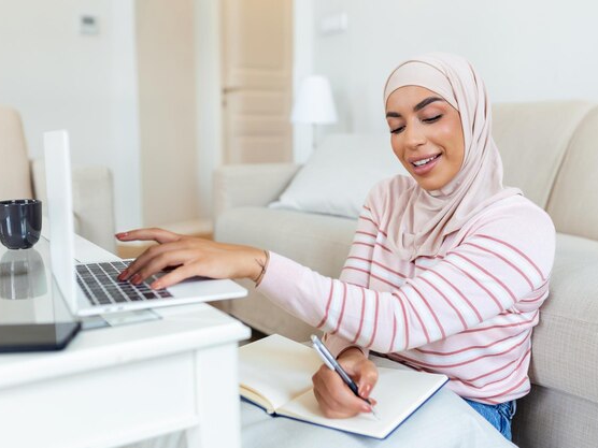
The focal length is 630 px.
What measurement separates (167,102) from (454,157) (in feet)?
12.0

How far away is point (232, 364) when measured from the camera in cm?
56

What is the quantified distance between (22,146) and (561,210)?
1884 millimetres

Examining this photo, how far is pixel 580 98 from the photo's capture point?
7.03 ft

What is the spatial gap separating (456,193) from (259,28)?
3853 mm

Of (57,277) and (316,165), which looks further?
(316,165)

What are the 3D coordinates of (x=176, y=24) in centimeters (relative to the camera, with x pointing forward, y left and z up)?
(436, 85, 139)

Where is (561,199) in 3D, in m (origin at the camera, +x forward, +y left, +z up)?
(1.75, -0.74, 0.07)

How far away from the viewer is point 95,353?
1.61 ft

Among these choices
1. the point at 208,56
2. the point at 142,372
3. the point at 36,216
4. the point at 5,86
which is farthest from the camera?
the point at 208,56

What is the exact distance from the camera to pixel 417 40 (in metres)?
2.76

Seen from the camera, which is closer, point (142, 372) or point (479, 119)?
point (142, 372)

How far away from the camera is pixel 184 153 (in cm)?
454

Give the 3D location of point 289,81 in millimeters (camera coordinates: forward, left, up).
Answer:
(4739, 69, 1083)

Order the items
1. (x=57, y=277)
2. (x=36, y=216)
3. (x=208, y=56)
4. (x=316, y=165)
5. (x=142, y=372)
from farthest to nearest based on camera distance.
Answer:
(x=208, y=56) → (x=316, y=165) → (x=36, y=216) → (x=57, y=277) → (x=142, y=372)

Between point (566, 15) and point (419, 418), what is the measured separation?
1854 millimetres

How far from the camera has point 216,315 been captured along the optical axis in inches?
23.1

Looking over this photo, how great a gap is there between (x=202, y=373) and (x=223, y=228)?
1749 millimetres

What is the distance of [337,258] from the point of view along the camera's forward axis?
1.69 metres

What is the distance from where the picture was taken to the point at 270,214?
2.15 metres

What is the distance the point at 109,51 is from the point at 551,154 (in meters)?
2.75

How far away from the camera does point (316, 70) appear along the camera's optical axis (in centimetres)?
340
